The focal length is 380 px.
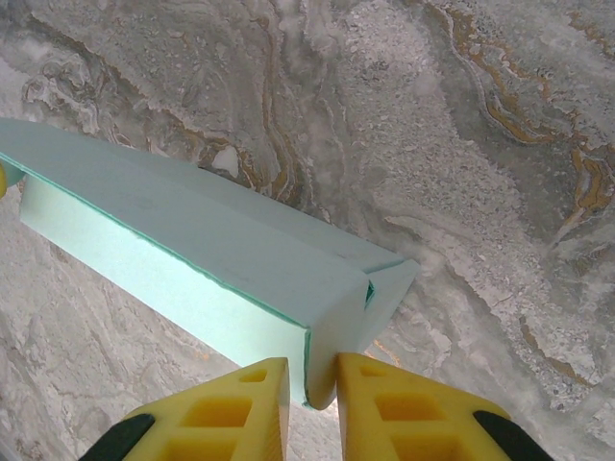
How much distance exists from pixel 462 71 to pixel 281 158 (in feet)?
0.361

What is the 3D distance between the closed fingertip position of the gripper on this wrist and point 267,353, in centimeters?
1.2

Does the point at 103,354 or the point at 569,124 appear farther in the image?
the point at 103,354

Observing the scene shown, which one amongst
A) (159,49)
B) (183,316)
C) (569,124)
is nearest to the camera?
(183,316)

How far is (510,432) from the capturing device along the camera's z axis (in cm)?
5.7

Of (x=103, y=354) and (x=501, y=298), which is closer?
(x=501, y=298)

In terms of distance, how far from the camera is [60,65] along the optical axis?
0.308m

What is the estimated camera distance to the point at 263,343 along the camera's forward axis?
93 mm

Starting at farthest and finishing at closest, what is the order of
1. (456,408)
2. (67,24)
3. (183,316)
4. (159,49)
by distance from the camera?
1. (67,24)
2. (159,49)
3. (183,316)
4. (456,408)

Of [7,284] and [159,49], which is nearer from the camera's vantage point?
[159,49]

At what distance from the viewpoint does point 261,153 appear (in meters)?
0.234

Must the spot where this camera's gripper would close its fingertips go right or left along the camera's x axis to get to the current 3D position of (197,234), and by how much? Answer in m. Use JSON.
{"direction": "left", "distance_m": 0.034}

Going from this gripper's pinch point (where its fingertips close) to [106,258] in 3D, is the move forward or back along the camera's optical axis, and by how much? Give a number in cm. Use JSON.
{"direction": "forward", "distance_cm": 2.9}

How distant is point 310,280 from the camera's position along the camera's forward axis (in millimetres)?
98

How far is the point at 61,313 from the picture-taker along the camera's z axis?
29.2cm

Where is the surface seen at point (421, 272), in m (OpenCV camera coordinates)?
(0.059, 0.022, 0.196)

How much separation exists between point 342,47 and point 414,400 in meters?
0.202

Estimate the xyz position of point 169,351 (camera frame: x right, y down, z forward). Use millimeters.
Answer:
(-94, 81, 252)

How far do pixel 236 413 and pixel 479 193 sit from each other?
0.161 meters

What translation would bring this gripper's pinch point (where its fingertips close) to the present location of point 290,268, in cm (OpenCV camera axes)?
(-0.6, -2.5, 0.8)

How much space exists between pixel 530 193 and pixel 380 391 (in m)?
0.150

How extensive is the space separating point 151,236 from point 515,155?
169 mm

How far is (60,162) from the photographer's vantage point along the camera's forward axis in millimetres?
133

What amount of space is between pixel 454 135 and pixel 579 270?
8.6cm

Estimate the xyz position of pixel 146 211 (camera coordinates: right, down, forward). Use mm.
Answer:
(-51, -6, 117)

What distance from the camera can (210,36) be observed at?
0.253 m

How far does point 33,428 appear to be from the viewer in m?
0.297
